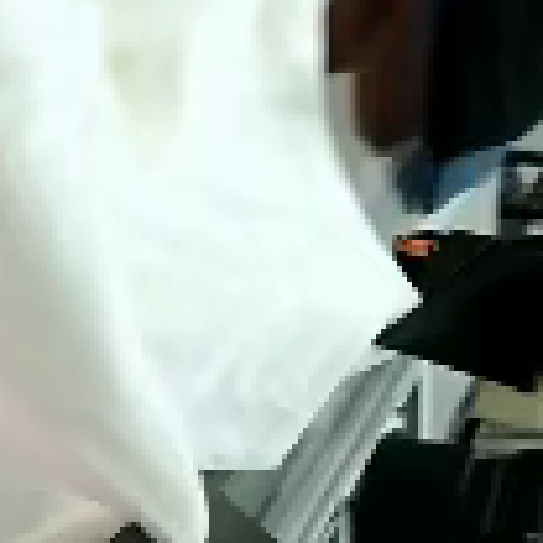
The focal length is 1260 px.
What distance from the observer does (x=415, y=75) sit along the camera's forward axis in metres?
0.862

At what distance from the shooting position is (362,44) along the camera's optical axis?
2.442ft

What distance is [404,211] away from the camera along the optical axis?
0.896 metres

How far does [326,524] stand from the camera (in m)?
0.794

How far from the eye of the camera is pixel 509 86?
953 millimetres

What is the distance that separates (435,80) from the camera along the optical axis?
91.9cm

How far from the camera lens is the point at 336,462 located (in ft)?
2.760

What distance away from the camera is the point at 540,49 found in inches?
37.83

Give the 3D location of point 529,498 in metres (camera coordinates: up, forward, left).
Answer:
(-0.150, 0.830, -0.169)

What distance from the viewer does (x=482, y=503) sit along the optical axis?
850mm
